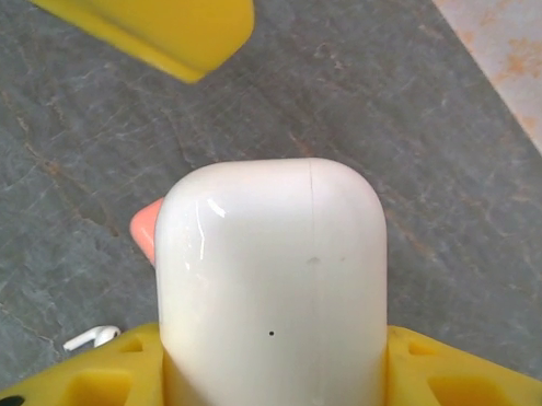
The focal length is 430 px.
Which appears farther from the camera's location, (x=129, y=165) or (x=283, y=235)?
(x=129, y=165)

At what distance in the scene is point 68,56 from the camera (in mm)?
357

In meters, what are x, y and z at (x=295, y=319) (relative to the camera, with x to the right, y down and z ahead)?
(0.004, 0.020, 0.076)

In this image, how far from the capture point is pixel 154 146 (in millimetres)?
349

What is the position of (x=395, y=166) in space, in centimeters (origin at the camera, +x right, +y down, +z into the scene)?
(12.5, -3.6, 42.6)

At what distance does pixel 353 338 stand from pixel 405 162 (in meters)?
0.381

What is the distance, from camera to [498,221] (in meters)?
0.443

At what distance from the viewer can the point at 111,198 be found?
32.1cm

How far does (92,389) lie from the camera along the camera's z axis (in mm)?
72

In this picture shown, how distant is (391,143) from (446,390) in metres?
0.389

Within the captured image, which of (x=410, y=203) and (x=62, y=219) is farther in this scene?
(x=410, y=203)

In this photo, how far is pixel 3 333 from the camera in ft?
0.875

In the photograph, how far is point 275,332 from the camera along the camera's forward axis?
76 mm

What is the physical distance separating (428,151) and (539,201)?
0.150 metres

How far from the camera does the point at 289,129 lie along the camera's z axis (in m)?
0.401

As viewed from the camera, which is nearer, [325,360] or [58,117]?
[325,360]

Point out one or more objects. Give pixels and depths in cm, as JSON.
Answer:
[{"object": "white case", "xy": [272, 280], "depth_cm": 7.6}]

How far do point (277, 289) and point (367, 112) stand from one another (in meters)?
0.397
